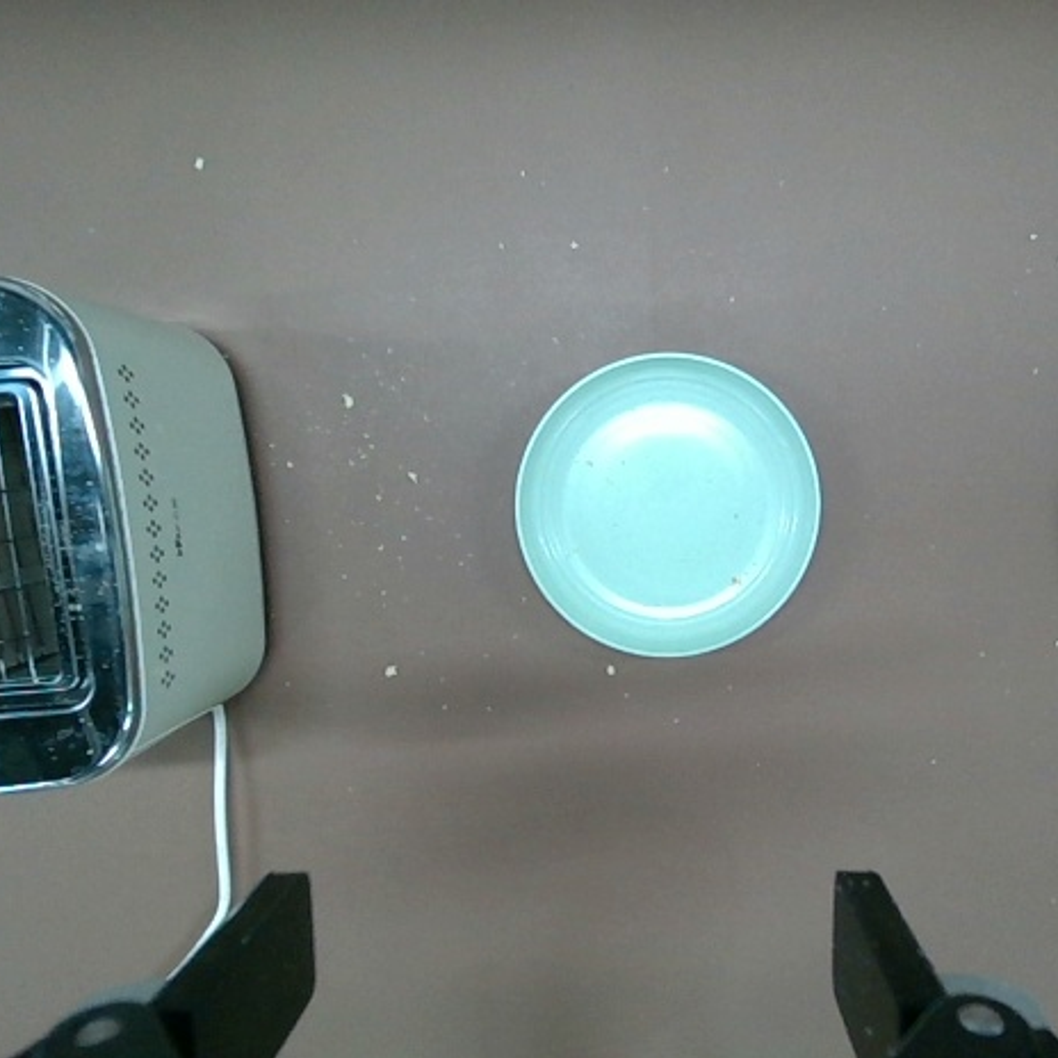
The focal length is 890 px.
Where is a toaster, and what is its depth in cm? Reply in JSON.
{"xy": [69, 427], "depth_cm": 40.8}
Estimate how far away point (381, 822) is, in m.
0.619
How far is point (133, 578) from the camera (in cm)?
42.8
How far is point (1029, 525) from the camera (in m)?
0.600
